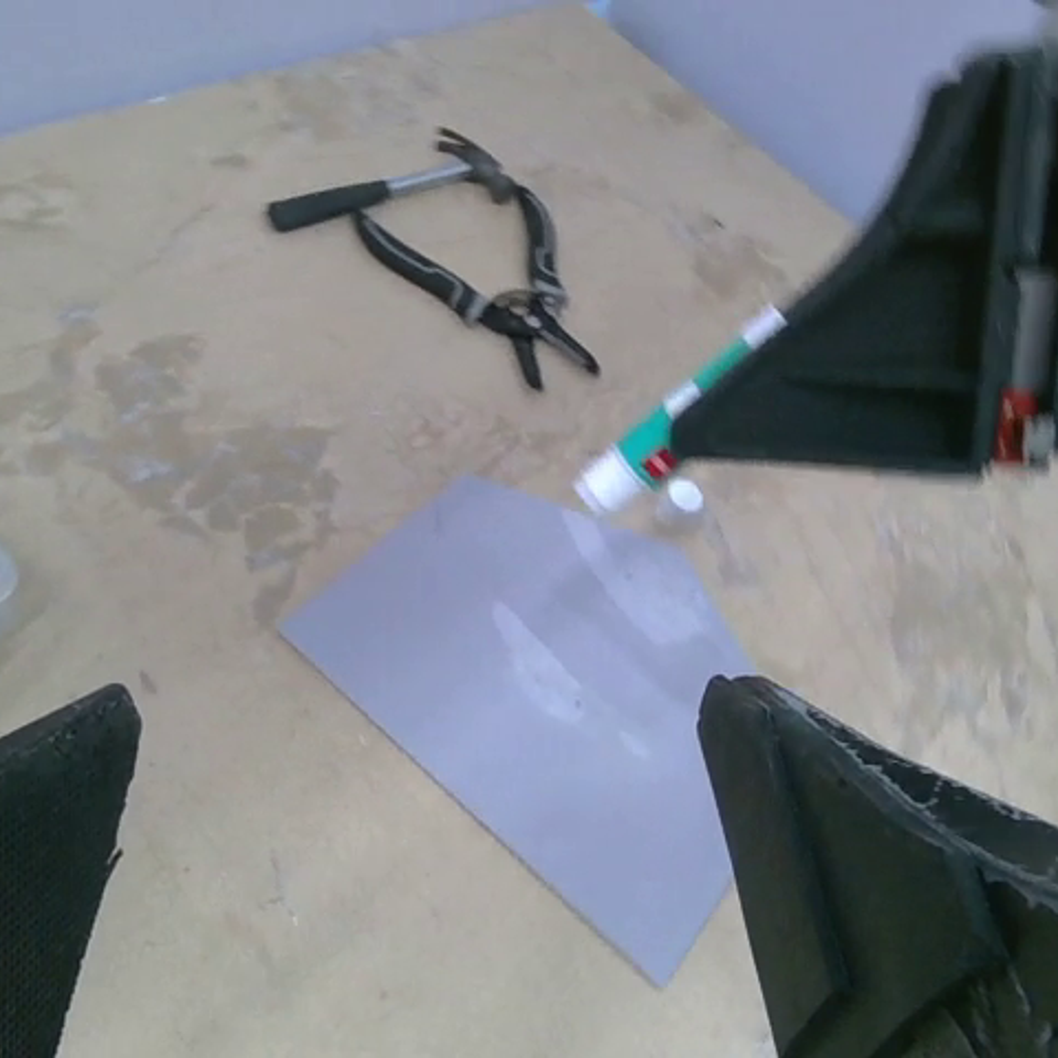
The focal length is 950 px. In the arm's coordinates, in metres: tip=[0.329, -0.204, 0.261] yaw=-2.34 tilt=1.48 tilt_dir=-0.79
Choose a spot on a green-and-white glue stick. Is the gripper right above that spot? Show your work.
Green-and-white glue stick: at (627, 472)
Going straight down, the gripper lands at: (309, 997)
Error right in the image ≈ 0.070 m
Error up in the image ≈ 0.121 m
Image right, in the arm's axes = (cos(yaw), sin(yaw)) = (cos(-2.34), sin(-2.34)) = (-0.696, -0.718)
Image up, in the arm's axes = (-sin(yaw), cos(yaw)) = (0.718, -0.696)
Move = error right × image right + error up × image up = 0.070 × (-0.696, -0.718) + 0.121 × (0.718, -0.696) = (0.038, -0.134) m
Target = tip + move = (0.329, -0.204) + (0.038, -0.134) = (0.367, -0.338) m
Distance to move = √(0.038² + (-0.134)²) = 0.139 m
Lined up (within 0.02 m)? 0.139 ≥ 0.02, so no
